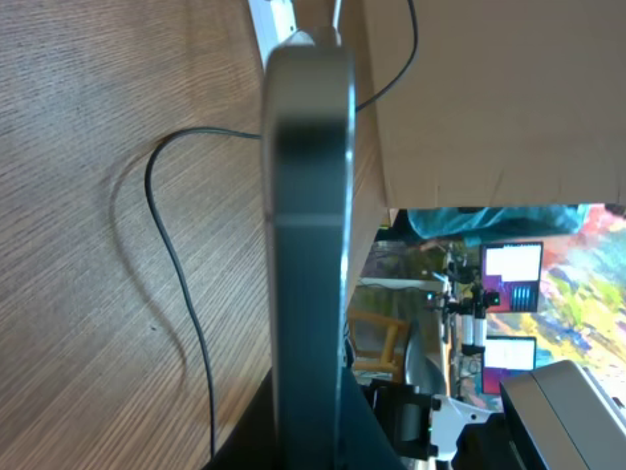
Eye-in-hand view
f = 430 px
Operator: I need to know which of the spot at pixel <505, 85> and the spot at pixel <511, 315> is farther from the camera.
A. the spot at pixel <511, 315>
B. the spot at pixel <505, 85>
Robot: A
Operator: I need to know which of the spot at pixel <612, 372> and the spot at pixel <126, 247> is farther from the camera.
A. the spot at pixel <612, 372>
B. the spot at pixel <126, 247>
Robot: A
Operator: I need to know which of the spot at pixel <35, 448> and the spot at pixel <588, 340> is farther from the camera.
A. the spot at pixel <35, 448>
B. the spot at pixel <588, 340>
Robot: B
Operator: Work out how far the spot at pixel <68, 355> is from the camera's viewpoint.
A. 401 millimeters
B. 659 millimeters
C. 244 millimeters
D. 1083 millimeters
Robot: C
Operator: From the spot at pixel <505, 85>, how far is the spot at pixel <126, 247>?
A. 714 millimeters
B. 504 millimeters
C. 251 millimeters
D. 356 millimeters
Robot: A
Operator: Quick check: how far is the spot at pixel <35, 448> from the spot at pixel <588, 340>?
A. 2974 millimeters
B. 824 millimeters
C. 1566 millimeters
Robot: A
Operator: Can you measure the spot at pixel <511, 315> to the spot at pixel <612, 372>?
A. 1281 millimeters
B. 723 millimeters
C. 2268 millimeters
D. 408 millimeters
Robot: B
